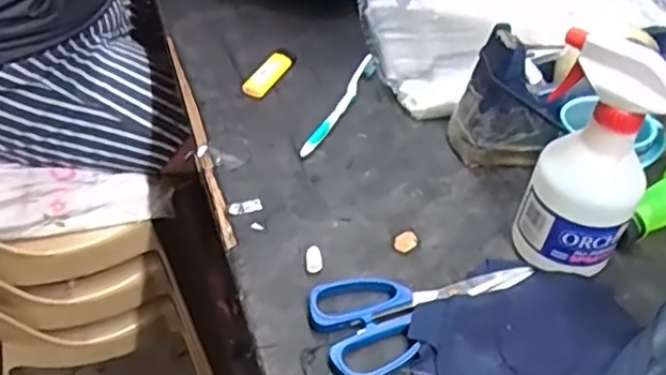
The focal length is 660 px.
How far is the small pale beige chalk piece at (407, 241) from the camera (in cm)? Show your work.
Opposite edges: (394, 249), (416, 234)
Physical size across the view ~ 2.2 cm
Apparent size = sqrt((416 - 394)**2 + (249 - 234)**2) = 27 px
Distance from the camera = focal length * physical size / apparent size = 660 * 2.2 / 27 = 53.8 cm
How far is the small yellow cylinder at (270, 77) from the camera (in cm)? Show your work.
Opposite edges: (288, 54), (247, 96)
Physical size across the view ~ 6.0 cm
Apparent size = sqrt((288 - 247)**2 + (96 - 54)**2) = 59 px
Distance from the camera = focal length * physical size / apparent size = 660 * 6.0 / 59 = 67.1 cm
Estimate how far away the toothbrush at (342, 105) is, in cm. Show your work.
Opposite edges: (373, 58), (303, 158)
Physical size across the view ~ 12.2 cm
Apparent size = sqrt((373 - 303)**2 + (158 - 58)**2) = 122 px
Distance from the camera = focal length * physical size / apparent size = 660 * 12.2 / 122 = 66.0 cm
